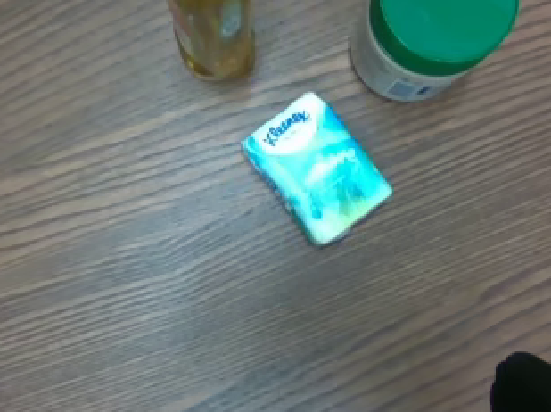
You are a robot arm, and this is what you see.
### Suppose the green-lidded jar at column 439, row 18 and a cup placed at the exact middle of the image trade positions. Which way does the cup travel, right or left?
Right.

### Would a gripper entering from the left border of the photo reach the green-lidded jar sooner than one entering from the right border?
No.

